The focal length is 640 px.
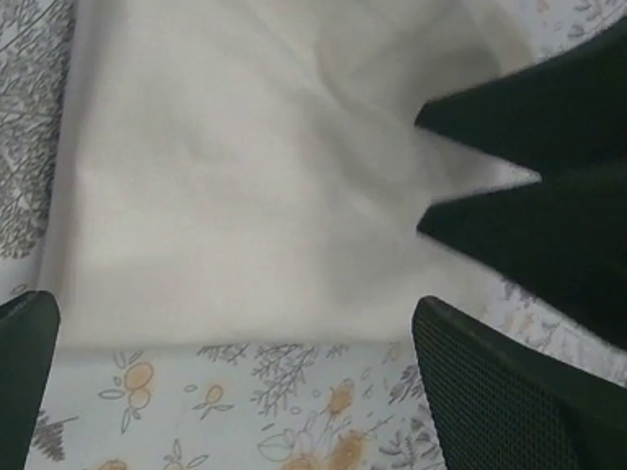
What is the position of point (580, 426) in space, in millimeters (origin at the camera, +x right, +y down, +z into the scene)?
(32, 23, 82)

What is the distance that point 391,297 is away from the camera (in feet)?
0.975

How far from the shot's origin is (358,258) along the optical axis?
0.279m

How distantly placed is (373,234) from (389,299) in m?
0.033

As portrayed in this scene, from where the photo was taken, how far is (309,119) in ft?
0.817

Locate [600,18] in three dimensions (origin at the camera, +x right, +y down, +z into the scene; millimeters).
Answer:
(206, -157, 488)

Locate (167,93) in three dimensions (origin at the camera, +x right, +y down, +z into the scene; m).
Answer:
(-0.047, -0.045, 0.202)

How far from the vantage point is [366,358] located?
0.355 m

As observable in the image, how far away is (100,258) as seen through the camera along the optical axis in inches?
7.79

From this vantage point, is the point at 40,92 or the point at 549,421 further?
the point at 40,92

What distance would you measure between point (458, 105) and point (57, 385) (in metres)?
0.205

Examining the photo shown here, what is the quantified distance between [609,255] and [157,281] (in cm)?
14.7

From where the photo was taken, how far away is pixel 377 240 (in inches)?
11.31

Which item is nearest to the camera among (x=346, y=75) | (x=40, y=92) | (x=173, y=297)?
(x=40, y=92)

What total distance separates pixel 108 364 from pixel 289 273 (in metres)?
0.078

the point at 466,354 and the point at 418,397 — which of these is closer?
the point at 466,354

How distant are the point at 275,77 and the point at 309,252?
70 mm

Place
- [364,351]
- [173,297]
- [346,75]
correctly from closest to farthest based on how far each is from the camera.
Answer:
1. [173,297]
2. [346,75]
3. [364,351]

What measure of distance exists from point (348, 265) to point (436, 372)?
0.140m

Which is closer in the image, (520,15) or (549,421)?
(549,421)

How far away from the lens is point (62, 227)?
19.7 cm

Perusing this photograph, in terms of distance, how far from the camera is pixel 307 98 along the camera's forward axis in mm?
247

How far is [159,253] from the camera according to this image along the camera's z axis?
21.2 cm
